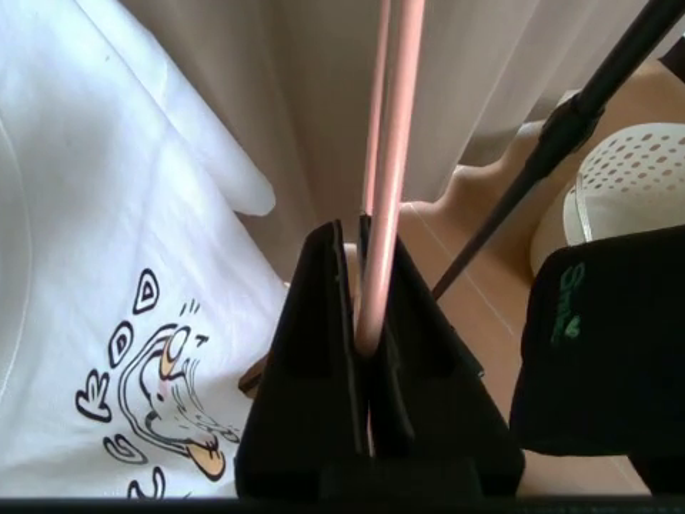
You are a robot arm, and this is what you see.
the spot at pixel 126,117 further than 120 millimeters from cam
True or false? true
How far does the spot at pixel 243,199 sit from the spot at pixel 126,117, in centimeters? 20.6 centimeters
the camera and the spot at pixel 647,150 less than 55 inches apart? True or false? true
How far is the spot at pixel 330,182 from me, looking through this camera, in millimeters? 825 millimeters
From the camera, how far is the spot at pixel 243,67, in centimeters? 40.9 centimeters
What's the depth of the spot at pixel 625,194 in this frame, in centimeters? 114.4 centimeters
